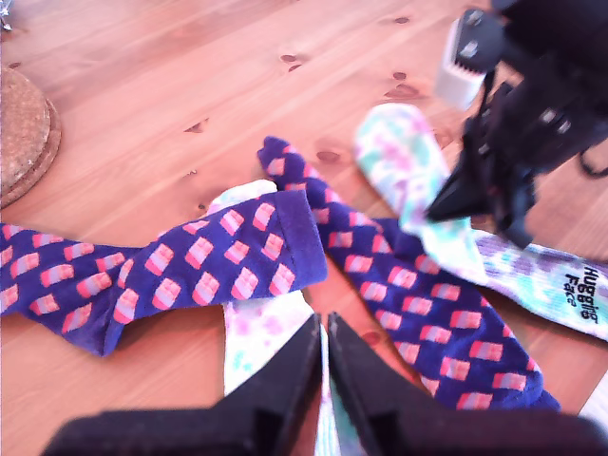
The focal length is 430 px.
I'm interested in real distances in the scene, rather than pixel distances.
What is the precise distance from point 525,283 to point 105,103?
0.433 metres

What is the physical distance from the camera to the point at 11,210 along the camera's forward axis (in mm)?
372

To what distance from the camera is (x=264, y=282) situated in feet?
0.989

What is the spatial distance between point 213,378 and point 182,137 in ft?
0.779

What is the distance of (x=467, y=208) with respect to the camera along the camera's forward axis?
13.14 inches

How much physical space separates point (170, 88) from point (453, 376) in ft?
1.280

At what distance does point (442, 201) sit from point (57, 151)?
35.4 cm

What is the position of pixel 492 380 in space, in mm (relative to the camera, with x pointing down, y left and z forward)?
(103, -128, 303)

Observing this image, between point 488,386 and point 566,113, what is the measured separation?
0.185m

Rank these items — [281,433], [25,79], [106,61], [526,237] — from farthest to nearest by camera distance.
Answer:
[106,61], [25,79], [526,237], [281,433]

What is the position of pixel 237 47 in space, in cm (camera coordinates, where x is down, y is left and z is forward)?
(-21.6, 8.5, 50.2)

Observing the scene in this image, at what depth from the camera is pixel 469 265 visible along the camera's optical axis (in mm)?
352

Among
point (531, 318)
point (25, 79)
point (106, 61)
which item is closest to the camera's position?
point (531, 318)

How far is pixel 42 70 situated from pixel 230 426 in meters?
0.530

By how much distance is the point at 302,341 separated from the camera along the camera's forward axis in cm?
11.0

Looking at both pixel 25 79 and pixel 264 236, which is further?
pixel 25 79

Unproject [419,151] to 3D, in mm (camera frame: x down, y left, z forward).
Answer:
(-74, -99, 392)

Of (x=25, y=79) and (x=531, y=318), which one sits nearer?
(x=531, y=318)

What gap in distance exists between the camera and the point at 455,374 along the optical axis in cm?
30.8

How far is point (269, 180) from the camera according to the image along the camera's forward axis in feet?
1.324

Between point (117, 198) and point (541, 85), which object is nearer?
point (541, 85)

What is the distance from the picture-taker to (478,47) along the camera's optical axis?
24.7 cm

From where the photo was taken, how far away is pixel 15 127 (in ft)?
1.244
